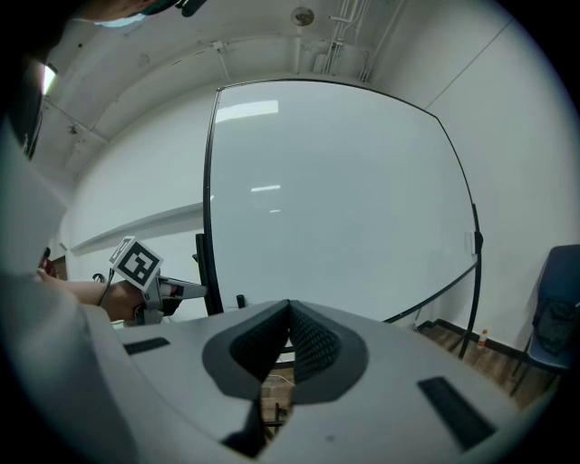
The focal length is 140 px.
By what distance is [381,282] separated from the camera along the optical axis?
0.306m

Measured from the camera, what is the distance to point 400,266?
12.46 inches

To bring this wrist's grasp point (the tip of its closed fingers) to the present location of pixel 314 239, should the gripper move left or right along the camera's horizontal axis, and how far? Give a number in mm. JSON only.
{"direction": "right", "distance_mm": 60}

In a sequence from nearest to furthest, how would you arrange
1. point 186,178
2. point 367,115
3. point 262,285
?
point 262,285 → point 367,115 → point 186,178

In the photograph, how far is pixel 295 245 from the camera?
0.986 ft

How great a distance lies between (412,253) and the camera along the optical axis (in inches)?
12.95

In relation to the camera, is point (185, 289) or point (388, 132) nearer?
point (185, 289)

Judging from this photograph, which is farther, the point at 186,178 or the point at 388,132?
the point at 186,178

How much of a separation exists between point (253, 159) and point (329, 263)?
0.311m

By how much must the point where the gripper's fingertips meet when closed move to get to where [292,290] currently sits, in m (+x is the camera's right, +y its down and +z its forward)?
(0.009, 0.078, 0.186)

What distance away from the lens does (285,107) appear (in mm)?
325

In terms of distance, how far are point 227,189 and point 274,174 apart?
11.5 centimetres

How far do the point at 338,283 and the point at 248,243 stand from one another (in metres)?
0.227

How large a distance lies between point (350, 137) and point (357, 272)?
1.229 feet

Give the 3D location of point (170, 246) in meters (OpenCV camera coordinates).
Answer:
(-0.904, 0.112, 0.829)

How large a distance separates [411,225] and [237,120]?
23.61 inches

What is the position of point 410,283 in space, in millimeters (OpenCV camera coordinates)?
(355, 153, 319)

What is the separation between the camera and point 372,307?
300 millimetres

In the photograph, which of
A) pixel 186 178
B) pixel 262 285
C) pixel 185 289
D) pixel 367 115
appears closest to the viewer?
pixel 185 289

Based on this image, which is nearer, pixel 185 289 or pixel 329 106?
pixel 185 289

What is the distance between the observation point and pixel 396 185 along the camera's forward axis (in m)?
0.342

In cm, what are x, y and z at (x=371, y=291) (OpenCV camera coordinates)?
(20.3, 15.1, 30.4)

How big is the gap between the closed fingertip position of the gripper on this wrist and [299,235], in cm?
20.3

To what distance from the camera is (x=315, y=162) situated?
317 millimetres

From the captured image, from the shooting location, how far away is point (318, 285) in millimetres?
299

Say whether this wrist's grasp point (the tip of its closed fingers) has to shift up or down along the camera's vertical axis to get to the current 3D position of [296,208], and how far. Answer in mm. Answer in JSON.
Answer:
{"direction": "up", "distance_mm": 106}

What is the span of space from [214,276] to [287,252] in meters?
0.181
